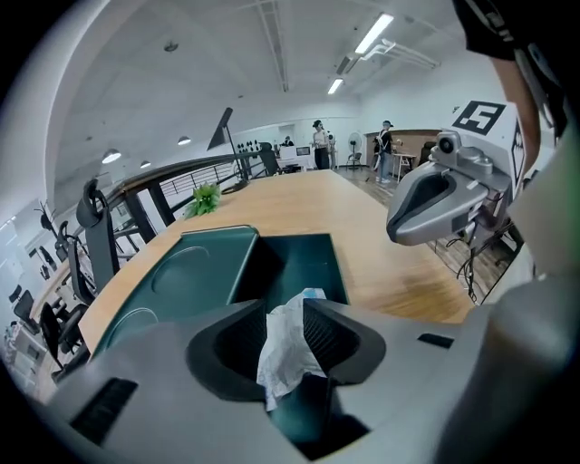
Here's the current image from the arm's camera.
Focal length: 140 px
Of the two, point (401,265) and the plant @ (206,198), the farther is the plant @ (206,198).
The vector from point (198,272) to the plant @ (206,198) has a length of 49.8 cm.
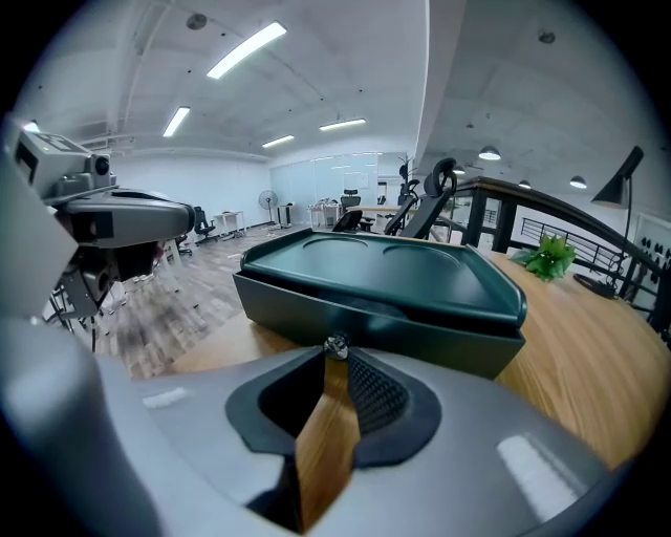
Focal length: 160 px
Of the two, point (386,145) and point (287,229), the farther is point (287,229).
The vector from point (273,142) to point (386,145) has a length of 355.3 cm.
